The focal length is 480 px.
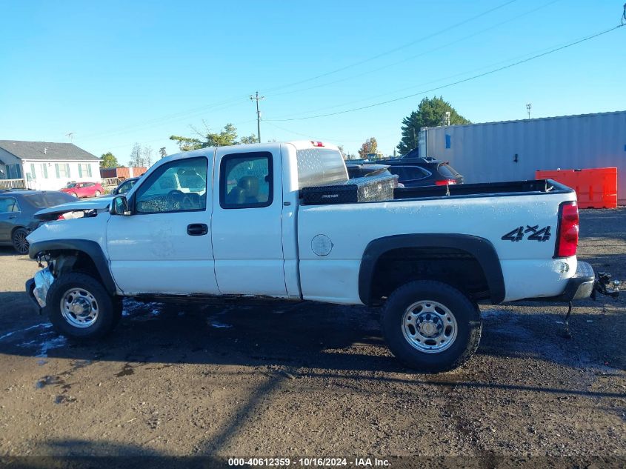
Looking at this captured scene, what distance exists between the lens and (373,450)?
3137 millimetres

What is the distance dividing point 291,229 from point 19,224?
395 inches

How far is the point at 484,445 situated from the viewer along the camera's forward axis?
3143 millimetres

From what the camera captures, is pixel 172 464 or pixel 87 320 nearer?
pixel 172 464

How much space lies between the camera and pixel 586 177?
1544cm

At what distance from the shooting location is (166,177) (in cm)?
500

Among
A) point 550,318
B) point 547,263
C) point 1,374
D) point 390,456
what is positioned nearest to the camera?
point 390,456

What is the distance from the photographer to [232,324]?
19.0 ft

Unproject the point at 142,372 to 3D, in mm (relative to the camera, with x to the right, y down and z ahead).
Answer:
(-1607, 1300, 4531)

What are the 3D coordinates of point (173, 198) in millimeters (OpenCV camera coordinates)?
(-1441, -368, 4969)

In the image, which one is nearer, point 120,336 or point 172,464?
point 172,464

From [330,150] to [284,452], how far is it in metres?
3.62

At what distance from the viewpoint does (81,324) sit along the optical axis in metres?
5.34

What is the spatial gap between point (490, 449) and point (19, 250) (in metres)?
12.3

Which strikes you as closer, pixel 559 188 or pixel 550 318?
pixel 559 188

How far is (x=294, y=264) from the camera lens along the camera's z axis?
4461mm

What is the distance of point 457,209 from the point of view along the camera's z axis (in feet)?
13.0

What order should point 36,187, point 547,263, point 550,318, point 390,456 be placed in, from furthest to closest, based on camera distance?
1. point 36,187
2. point 550,318
3. point 547,263
4. point 390,456

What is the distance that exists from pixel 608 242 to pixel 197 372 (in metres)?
8.75

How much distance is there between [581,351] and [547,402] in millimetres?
1183

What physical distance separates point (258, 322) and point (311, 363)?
144cm

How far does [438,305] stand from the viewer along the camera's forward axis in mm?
4164

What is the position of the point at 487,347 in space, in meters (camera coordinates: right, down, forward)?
(1.73, 1.12, 4.77)
